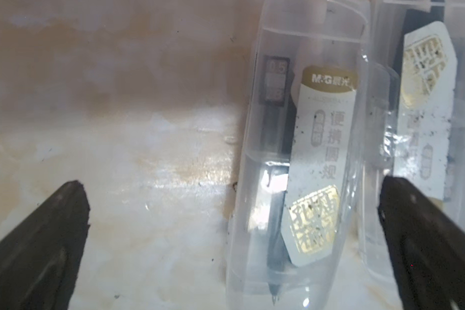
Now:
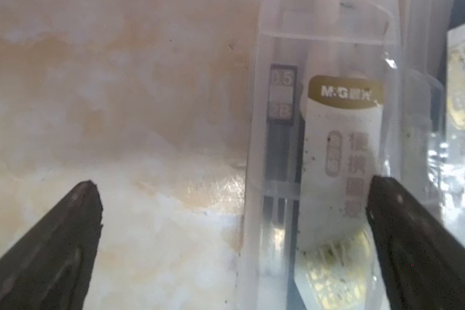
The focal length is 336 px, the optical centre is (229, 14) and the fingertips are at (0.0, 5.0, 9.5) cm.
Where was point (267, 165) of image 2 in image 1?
[260, 140]
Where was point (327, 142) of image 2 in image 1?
[314, 119]
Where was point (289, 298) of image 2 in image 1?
[272, 248]
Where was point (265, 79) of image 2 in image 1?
[263, 68]
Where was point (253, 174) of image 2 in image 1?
[248, 147]
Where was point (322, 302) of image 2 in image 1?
[301, 247]
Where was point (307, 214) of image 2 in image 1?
[294, 177]
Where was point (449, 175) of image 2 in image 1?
[398, 143]
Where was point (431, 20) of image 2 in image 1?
[392, 25]
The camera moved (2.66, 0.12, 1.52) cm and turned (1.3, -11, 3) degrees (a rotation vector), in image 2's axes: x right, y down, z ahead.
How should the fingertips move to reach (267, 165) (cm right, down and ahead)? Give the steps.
Same point in image 1: (260, 140)
Lens distortion: small
With the camera's turn undone = (260, 140) rotated by (-1.3, 11, -3) degrees = (335, 150)
Disparity in x = 335 − 267 = 68 px
Pixels from centre = 335 − 229 = 106 px
Depth = (focal length × move right − pixels from centre × move ahead) / disparity = (336 × 2.66 − 106 × 1.52) / 68 = (893.76 − 161.12) / 68 = 732.64 / 68 = 10.8 cm
Right of the camera ≈ 1.2 cm
Down from the camera ≈ 4.6 cm
Offset = (right, down, depth) − fingertips = (1.2, 4.6, 10.8) − (0.0, 5.0, 9.5) = (1.2, -0.4, 1.3) cm
If I closed now, would that point be between the fingertips? maybe
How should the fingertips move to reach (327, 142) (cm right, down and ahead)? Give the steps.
Same point in image 1: (314, 119)
Lens distortion: small
With the camera's turn undone = (314, 119) rotated by (-1.3, 11, -3) degrees = (394, 129)
Disparity in x = 394 − 327 = 67 px
Pixels from centre = 394 − 229 = 165 px
Depth = (focal length × move right − pixels from centre × move ahead) / disparity = (336 × 2.66 − 165 × 1.52) / 67 = (893.76 − 250.8) / 67 = 642.96 / 67 = 9.6 cm
Right of the camera ≈ 2.8 cm
Down from the camera ≈ 3.4 cm
Offset = (right, down, depth) − fingertips = (2.8, 3.4, 9.6) − (0.0, 5.0, 9.5) = (2.8, -1.6, 0.1) cm
If I closed now, would that point be between the fingertips? maybe
